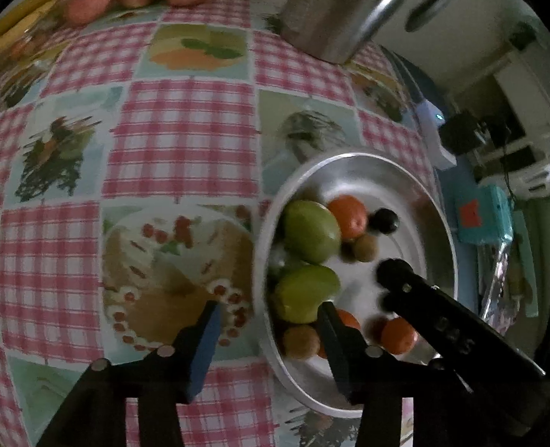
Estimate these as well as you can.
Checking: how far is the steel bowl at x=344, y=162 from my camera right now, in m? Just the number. 0.182
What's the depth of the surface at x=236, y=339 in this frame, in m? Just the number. 0.149
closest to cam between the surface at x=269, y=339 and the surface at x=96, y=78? surface at x=269, y=339
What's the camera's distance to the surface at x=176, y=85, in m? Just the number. 0.177
